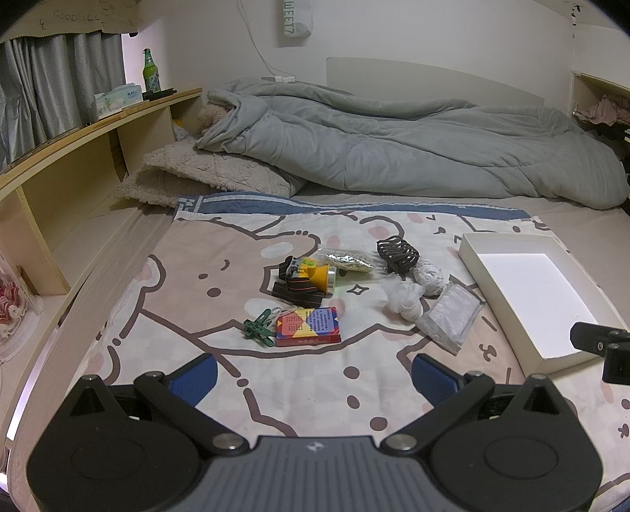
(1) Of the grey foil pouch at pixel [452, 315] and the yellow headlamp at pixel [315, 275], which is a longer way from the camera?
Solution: the yellow headlamp
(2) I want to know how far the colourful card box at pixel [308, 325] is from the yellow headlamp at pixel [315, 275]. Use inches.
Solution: approximately 3.8 inches
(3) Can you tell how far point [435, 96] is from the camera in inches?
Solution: approximately 40.8 inches
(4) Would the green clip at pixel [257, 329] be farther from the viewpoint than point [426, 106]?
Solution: no
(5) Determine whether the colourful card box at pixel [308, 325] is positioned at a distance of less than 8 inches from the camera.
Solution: no
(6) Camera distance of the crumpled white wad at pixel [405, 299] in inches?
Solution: approximately 16.1 inches
